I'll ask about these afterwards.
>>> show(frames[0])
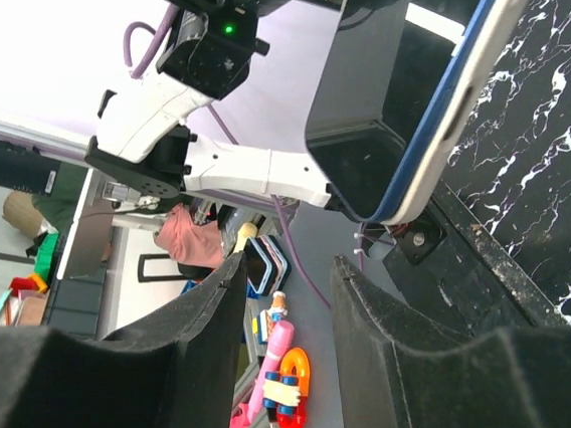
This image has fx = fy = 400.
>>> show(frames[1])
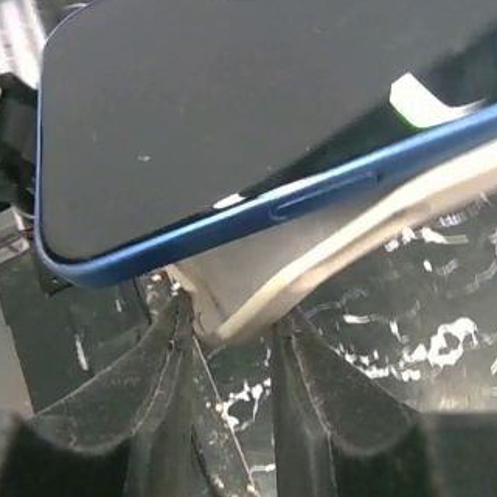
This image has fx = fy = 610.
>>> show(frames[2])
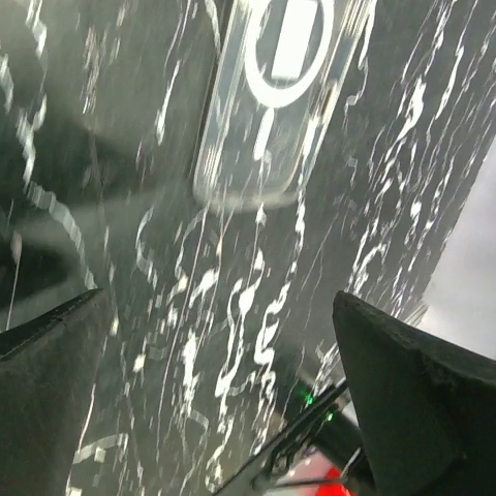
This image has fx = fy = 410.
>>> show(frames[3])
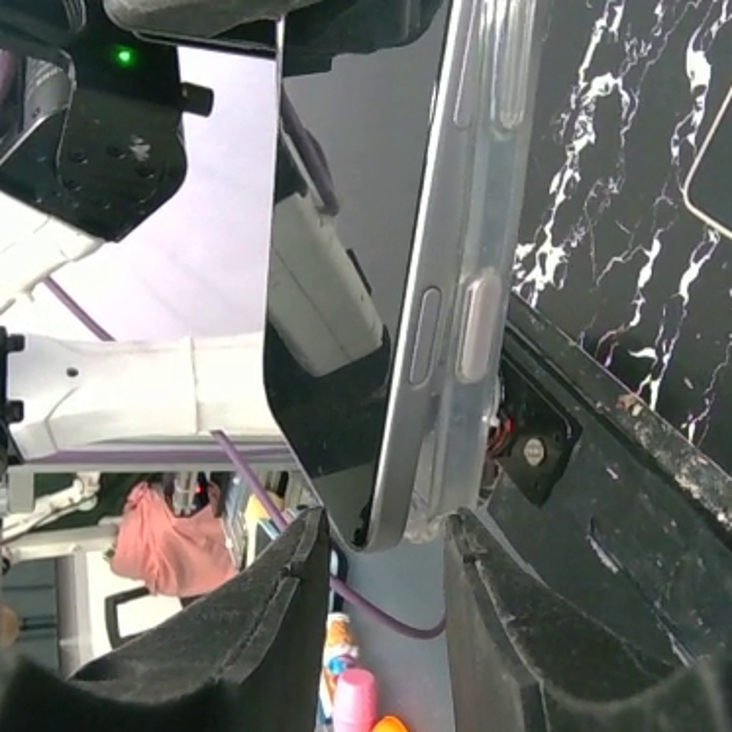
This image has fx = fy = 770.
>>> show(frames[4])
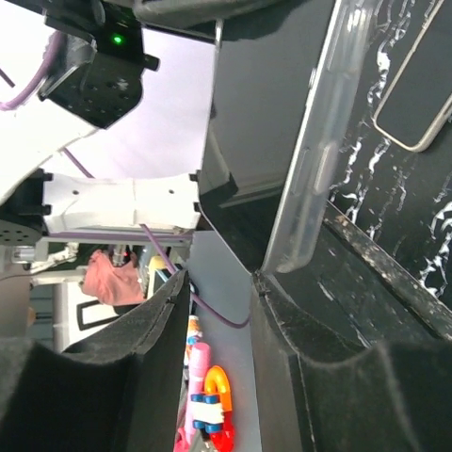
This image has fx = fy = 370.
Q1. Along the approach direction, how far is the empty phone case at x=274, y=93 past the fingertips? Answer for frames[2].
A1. 9.1 cm along the approach axis.

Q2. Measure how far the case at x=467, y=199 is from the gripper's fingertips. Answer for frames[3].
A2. The gap is 6.6 cm.

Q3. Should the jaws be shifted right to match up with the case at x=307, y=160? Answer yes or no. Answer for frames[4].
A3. Yes.

